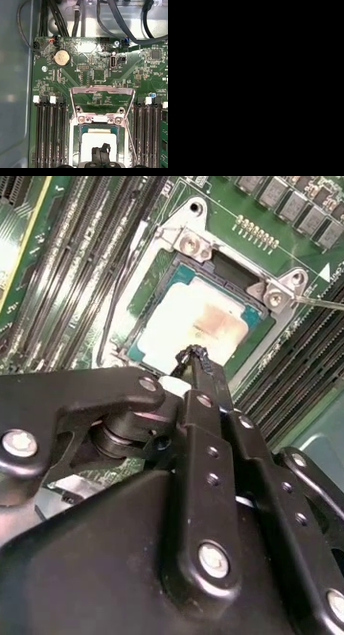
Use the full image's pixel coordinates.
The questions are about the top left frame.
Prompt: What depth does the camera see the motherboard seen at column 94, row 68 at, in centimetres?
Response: It's roughly 20.5 centimetres from the lens.

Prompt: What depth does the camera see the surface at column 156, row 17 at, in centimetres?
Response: It's roughly 21.9 centimetres from the lens.

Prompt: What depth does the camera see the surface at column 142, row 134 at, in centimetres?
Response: It's roughly 19.1 centimetres from the lens.

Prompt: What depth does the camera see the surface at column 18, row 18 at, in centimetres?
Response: It's roughly 17.2 centimetres from the lens.

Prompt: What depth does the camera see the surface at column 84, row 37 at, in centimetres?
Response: It's roughly 21.0 centimetres from the lens.

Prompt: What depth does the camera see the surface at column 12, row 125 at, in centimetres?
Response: It's roughly 16.5 centimetres from the lens.

